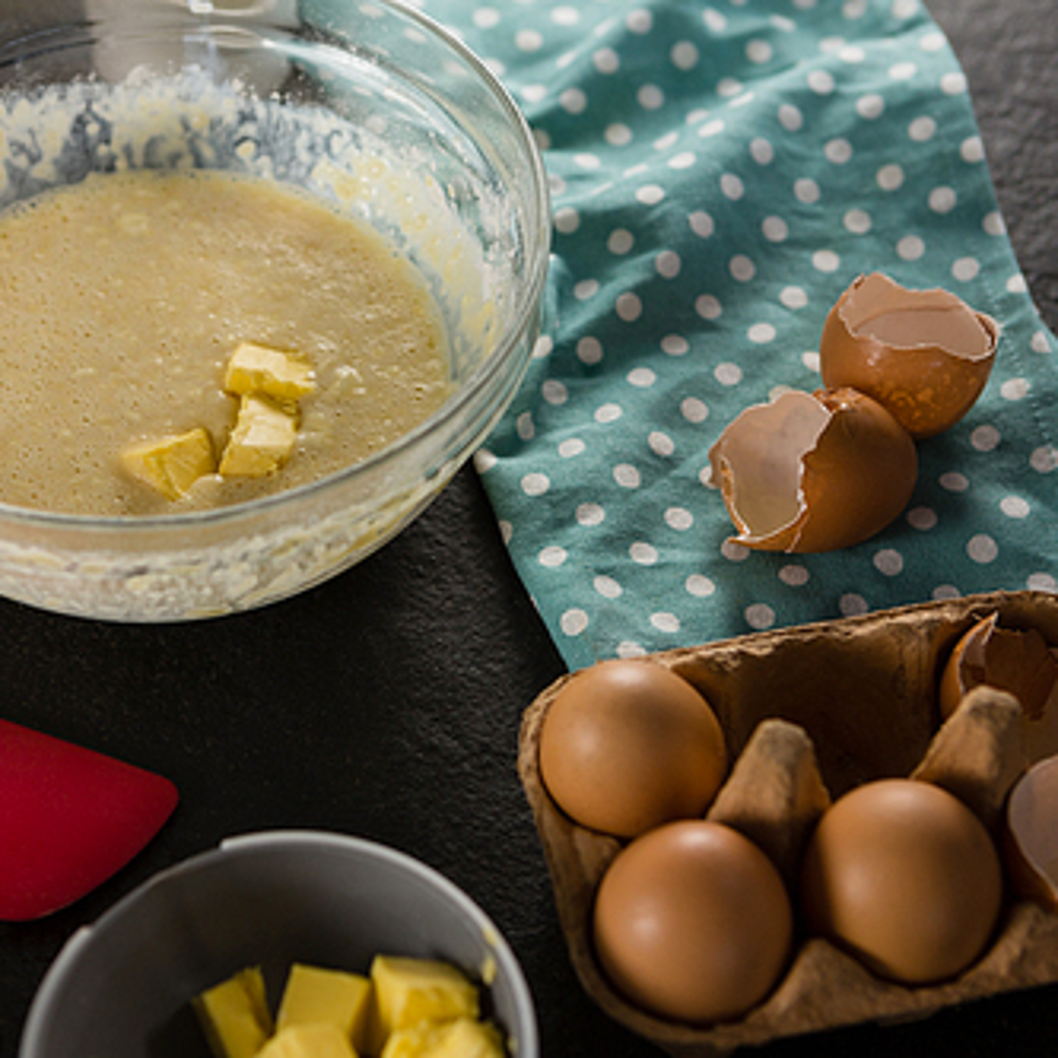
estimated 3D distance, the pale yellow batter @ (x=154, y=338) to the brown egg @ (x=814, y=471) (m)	0.176
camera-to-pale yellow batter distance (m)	0.554
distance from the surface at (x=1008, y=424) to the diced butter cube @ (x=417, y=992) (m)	0.242
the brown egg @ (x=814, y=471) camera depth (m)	0.513
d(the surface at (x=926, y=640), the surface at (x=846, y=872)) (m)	0.072
